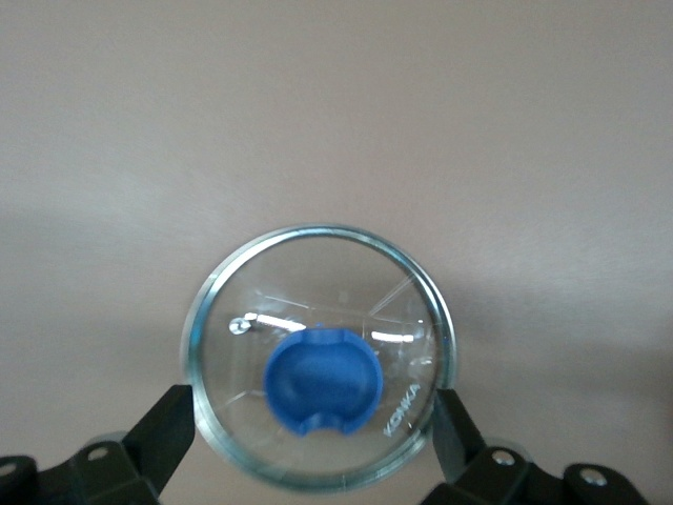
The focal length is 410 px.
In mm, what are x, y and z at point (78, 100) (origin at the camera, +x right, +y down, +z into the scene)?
(-167, -100, 258)

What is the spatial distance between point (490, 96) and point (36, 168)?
0.299 meters

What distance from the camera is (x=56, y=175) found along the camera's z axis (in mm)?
258

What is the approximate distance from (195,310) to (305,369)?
9.1cm

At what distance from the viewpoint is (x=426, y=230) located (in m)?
0.271

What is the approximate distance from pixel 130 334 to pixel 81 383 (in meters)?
0.045

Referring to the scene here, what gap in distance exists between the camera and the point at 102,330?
0.260 metres

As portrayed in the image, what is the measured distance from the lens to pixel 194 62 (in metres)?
0.262

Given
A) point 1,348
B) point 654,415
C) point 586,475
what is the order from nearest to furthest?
1. point 586,475
2. point 1,348
3. point 654,415

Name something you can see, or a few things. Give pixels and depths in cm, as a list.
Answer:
- lid (327,296): 26.7 cm

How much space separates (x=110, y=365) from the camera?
0.260 meters

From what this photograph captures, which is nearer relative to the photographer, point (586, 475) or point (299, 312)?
point (586, 475)

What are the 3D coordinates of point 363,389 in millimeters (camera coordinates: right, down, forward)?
(13, 72, 220)

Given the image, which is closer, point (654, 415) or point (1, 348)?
point (1, 348)

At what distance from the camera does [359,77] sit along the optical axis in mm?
268

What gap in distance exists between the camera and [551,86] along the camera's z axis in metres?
0.274

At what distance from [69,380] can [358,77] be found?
27.1 cm

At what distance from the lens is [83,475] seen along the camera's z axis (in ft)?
0.318
